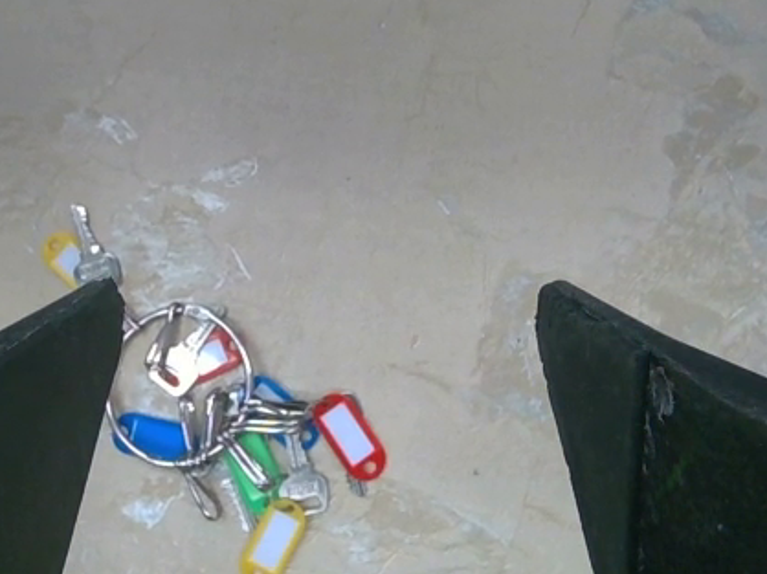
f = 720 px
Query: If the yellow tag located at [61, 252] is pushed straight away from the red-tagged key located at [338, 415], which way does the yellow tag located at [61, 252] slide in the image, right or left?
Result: Left.
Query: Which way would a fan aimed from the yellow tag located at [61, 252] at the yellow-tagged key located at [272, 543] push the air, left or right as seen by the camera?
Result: Right.
